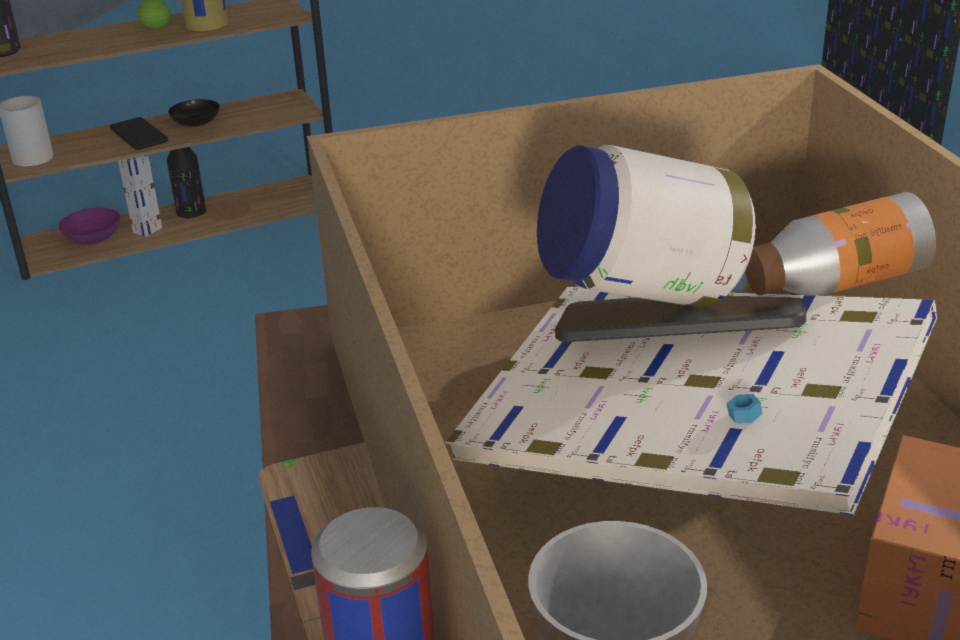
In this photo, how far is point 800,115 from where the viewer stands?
95.8 centimetres

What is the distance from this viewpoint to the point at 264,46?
3469 mm

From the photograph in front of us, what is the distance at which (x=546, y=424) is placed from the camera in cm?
72.2

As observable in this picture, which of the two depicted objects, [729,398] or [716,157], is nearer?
[729,398]

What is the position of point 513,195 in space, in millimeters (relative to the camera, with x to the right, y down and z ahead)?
(25, -94, 926)

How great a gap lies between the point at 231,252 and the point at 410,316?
1.54 meters

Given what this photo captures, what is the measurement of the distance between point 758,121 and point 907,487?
37.2cm

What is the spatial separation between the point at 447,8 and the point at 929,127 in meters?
1.59

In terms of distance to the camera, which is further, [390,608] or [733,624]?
[733,624]

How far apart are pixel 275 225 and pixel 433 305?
1.62 m

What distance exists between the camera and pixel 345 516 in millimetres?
574

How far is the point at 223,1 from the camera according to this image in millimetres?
2313

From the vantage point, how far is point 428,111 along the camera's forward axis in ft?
9.89

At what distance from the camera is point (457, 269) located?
946mm

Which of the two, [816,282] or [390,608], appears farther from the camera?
[816,282]

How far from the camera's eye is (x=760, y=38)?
3372mm

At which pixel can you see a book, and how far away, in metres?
(686, 391), 0.707 metres

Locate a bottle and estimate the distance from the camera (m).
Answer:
[845, 248], 0.731 m

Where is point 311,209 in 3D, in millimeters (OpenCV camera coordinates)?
(-353, -231, 2564)
